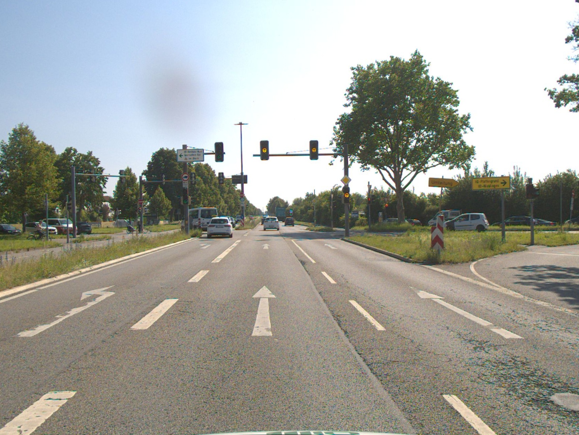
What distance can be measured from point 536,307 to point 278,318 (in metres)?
4.73

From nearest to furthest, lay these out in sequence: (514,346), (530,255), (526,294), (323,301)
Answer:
(514,346)
(323,301)
(526,294)
(530,255)

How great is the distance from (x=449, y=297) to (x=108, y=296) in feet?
22.0

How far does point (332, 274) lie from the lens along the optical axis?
52.6 ft

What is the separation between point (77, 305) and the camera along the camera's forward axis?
1042cm

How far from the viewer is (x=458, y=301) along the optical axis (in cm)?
1116

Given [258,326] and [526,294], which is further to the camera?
[526,294]

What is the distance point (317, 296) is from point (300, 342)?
4.29m

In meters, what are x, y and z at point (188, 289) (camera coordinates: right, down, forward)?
(-2.21, 1.49, 12.76)

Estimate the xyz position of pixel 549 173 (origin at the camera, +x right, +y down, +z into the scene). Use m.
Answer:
(27.15, -4.41, 61.41)

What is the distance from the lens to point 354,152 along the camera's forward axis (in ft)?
202

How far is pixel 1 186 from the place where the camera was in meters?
52.6

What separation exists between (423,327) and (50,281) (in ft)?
30.5

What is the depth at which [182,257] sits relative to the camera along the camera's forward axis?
2255 centimetres

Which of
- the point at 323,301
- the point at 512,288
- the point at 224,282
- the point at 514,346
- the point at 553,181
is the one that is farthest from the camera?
the point at 553,181

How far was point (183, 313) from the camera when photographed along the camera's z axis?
954cm

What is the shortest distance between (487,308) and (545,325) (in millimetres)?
1587

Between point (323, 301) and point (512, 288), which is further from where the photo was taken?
point (512, 288)

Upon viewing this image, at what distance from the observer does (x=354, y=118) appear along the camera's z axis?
52.4 meters

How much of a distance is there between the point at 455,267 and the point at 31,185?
157 ft

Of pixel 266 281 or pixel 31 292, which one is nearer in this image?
pixel 31 292

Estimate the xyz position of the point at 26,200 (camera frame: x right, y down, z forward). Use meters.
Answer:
(-23.40, -1.47, 51.78)

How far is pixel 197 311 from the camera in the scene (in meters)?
9.75
